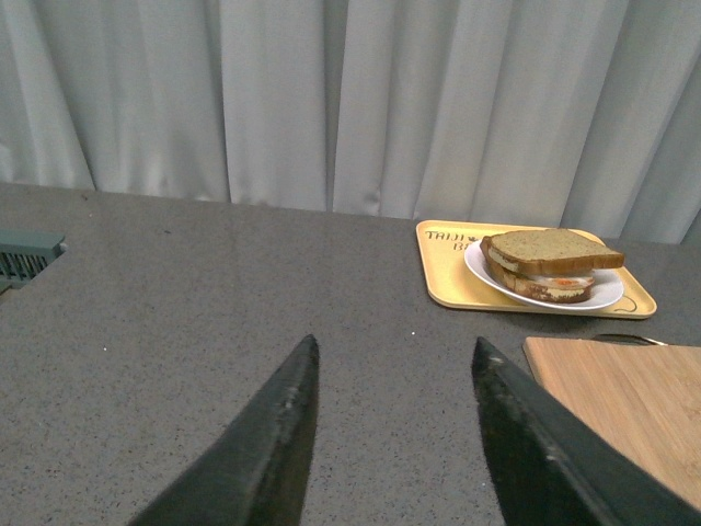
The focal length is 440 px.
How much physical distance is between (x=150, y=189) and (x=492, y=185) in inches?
23.88

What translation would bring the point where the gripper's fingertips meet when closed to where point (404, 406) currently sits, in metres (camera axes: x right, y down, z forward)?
(0.044, 0.110, 0.318)

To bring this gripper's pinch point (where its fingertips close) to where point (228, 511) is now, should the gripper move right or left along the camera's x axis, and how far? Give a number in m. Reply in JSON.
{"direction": "left", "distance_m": 0.024}

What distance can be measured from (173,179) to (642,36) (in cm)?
76.2

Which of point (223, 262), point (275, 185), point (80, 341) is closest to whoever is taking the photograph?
point (80, 341)

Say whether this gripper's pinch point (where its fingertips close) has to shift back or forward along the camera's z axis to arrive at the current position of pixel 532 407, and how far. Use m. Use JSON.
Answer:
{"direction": "back", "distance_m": 0.028}

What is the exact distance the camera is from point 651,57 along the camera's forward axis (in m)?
0.617

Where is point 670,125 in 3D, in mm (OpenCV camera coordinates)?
(498, -224, 672)

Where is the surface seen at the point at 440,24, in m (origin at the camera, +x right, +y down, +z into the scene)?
(0.127, -0.342, 0.606)

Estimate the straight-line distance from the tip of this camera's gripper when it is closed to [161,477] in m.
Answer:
0.328

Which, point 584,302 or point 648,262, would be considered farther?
point 648,262

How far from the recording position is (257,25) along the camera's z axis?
2.041ft

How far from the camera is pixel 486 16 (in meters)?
0.579

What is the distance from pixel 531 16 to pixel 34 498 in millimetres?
755

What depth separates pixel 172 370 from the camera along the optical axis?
446 mm

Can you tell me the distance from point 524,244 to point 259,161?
44.7cm

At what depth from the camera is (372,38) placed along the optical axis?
61.5cm

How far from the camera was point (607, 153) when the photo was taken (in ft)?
2.285

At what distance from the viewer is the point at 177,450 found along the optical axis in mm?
369

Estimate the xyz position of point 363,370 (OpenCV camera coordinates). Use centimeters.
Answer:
(1.4, 10.6, 45.9)

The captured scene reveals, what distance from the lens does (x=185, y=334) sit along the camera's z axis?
0.494 meters

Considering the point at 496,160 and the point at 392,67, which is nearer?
the point at 392,67

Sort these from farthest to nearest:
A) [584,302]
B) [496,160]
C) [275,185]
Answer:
[275,185] > [496,160] > [584,302]

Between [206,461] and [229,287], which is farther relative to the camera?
[229,287]

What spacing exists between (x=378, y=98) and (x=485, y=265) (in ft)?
0.979

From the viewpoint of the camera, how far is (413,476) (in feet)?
1.163

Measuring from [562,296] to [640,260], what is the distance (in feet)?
0.971
